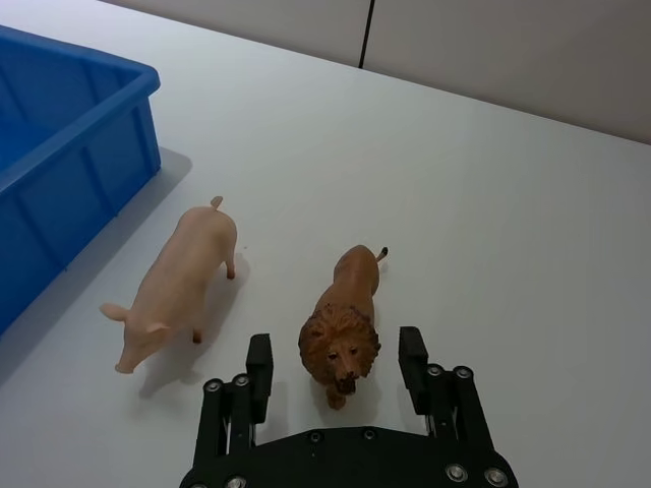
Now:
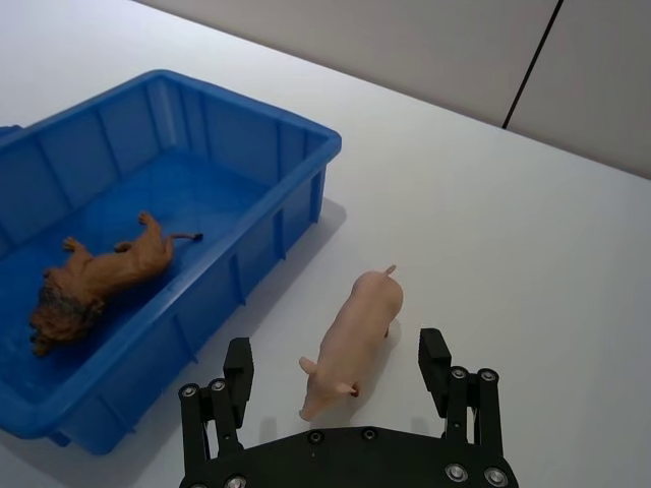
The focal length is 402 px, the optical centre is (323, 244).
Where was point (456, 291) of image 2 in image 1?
[310, 224]
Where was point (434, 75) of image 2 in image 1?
[284, 19]
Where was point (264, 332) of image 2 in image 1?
[92, 296]
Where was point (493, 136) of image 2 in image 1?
[349, 76]
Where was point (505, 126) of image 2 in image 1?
[360, 66]
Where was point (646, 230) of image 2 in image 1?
[489, 147]
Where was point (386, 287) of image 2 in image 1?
[210, 218]
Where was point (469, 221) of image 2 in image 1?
[324, 156]
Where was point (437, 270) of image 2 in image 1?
[291, 207]
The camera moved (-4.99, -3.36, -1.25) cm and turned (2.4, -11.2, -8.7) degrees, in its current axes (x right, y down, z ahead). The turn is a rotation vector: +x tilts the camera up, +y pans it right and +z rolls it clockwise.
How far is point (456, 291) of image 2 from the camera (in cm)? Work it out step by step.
Same point in image 1: (310, 224)
Lens distortion: small
With the camera's turn undone = (310, 224) rotated by (-2.4, 11.2, 8.7) degrees = (391, 245)
Parallax in x = 391 - 456 = -65 px
Pixels from centre = 391 - 323 = 68 px
Depth = (focal length * move right - pixels from centre * move ahead) / parallax = (402 * (-4.99) - 68 * (-1.25)) / (-65) = (-2005.98 - (-85)) / (-65) = -1920.98 / (-65) = 29.6 cm
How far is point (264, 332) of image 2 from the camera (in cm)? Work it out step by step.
Same point in image 1: (92, 296)
Lens distortion: small
With the camera's turn undone = (92, 296) rotated by (-2.4, 11.2, 8.7) degrees = (180, 281)
Parallax in x = 180 - 264 = -84 px
Pixels from centre = 180 - 323 = -143 px
Depth = (focal length * move right - pixels from centre * move ahead) / parallax = (402 * (-4.99) - (-143) * (-1.25)) / (-84) = (-2005.98 - 178.75) / (-84) = -2184.73 / (-84) = 26.0 cm
